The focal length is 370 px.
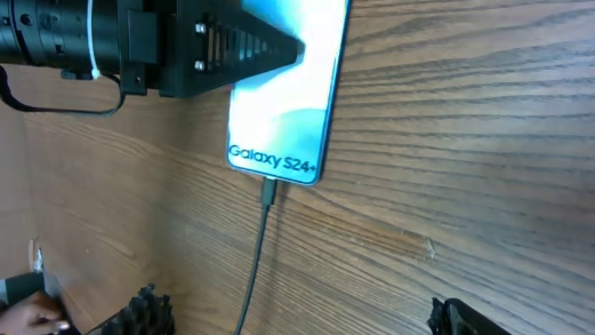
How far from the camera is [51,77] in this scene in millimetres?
642

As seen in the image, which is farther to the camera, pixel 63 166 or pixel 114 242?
pixel 63 166

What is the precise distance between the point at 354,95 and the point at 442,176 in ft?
0.260

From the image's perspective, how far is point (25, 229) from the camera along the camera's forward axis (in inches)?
32.20

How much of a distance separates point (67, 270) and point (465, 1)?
2.645 feet

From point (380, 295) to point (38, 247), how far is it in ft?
2.865

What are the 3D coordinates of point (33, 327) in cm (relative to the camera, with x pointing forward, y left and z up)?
(73.9, 52.5, -31.9)

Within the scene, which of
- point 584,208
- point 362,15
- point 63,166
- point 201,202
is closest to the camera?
point 584,208

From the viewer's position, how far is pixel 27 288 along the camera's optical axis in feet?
2.766

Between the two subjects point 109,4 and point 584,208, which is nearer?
point 584,208

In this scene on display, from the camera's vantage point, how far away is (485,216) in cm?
20.3

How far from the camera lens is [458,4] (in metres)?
0.201

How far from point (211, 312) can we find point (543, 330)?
0.318m

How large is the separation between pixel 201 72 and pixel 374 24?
11.4 centimetres

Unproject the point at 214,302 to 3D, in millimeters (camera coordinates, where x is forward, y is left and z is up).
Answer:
(397, 90, -145)

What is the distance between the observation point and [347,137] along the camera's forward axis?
258 millimetres

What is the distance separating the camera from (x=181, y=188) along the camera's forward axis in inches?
16.21

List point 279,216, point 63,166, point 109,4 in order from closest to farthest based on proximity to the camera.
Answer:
point 109,4 → point 279,216 → point 63,166

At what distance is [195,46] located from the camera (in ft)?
0.765

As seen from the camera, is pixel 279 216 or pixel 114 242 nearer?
pixel 279 216

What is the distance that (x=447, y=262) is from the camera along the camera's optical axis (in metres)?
0.221

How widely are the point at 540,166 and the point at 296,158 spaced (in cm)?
15.7

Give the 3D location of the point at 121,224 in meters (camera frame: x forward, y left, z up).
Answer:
(0.529, 0.249, -0.081)
